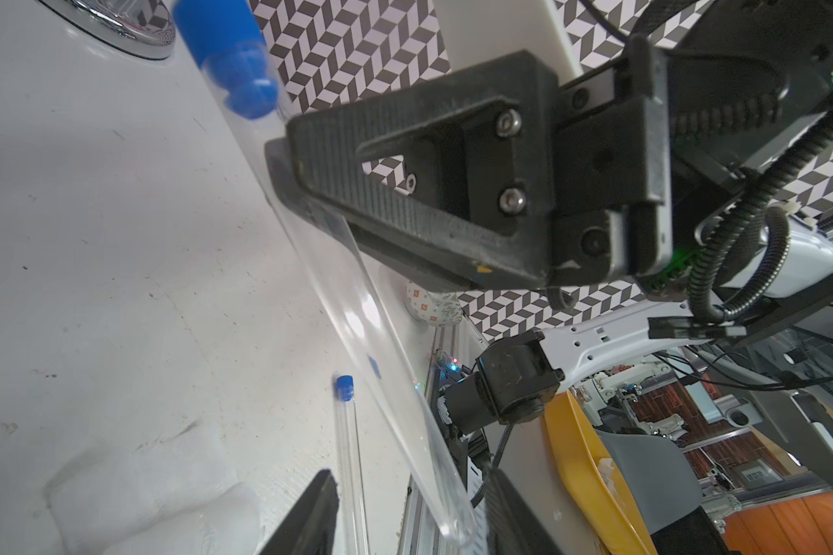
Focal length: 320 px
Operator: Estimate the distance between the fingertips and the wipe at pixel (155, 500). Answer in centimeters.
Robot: 15.6 cm.
